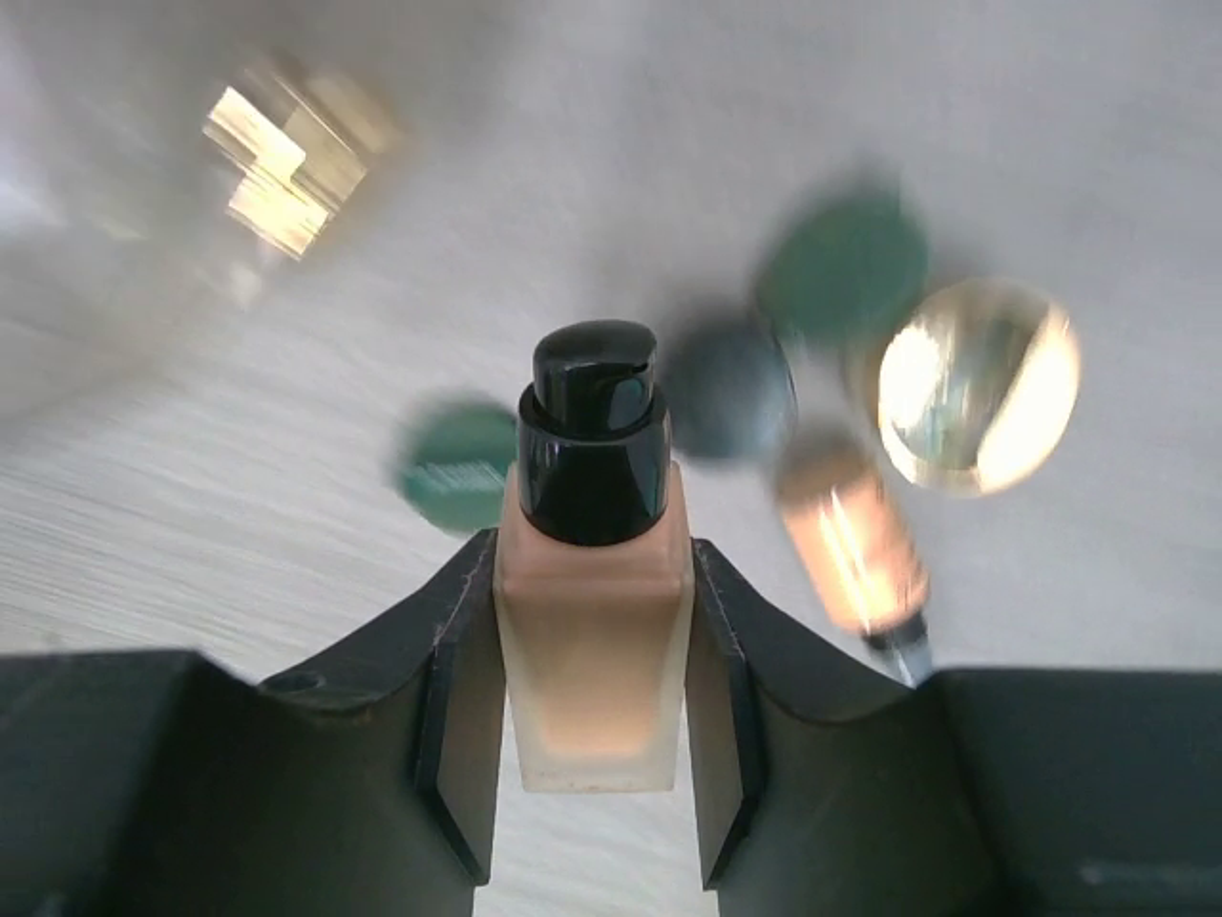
> To move the dark green round disc seen at (455, 459) onto the spot where the bottle seen at (596, 581) is, which way and how far in camera left/right, up/down and forward/back?
55 millimetres to the right; 18 millimetres down; 158 millimetres back
> Is the width of the bottle under 13 millimetres? (Y/N)
N
